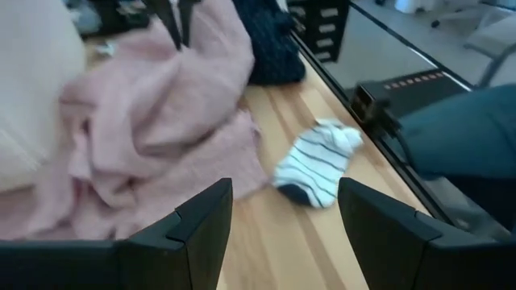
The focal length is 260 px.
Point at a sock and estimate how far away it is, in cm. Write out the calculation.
Position in the image: (309, 171)
Opposite edges: (290, 149), (342, 173)
Apparent span = √((342 - 290)² + (173 - 149)²) = 57 px
Actual span ≈ 6.9 cm
Distance = focal length · actual span / apparent span = 260 · 6.9 / 57 = 31.5 cm
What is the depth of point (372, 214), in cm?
7.9
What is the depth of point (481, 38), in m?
0.68
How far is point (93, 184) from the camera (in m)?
0.24
